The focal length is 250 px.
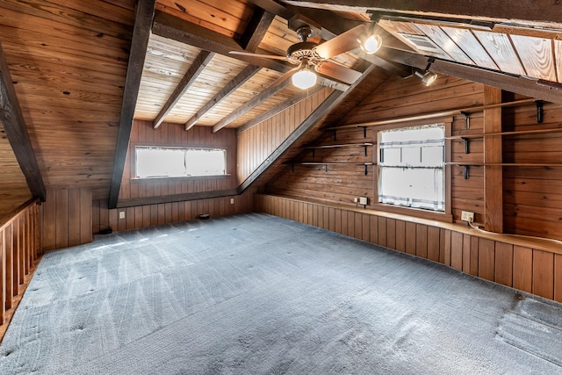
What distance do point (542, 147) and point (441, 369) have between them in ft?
8.71

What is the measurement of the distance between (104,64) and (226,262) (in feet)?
8.35

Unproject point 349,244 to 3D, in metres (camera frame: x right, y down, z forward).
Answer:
(1.09, 0.92, 4.01)

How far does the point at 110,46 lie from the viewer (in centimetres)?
212

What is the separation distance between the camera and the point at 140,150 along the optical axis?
4.98m

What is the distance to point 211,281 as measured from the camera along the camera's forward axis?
2816 millimetres

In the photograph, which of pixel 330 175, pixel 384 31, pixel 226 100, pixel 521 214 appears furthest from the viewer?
pixel 330 175

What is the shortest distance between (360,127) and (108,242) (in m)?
4.78

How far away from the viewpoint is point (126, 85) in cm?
239

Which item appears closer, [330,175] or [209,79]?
[209,79]

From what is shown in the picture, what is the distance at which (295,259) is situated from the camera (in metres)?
3.43

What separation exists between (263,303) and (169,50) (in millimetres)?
2717

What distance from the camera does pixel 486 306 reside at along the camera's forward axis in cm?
231

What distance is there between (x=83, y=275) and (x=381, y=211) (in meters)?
4.30

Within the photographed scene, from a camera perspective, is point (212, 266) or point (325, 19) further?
point (212, 266)

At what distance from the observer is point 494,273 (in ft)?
9.11

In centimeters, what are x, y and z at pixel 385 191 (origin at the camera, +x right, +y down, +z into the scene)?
(178, 8, 427)

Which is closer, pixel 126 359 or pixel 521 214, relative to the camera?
pixel 126 359

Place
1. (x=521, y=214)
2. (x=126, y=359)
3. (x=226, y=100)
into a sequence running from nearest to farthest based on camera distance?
(x=126, y=359) → (x=521, y=214) → (x=226, y=100)

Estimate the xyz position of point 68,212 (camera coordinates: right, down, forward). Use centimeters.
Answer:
(-338, 40, 396)

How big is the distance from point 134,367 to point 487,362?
2355 millimetres

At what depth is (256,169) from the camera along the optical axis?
18.6 feet

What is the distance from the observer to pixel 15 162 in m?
3.29
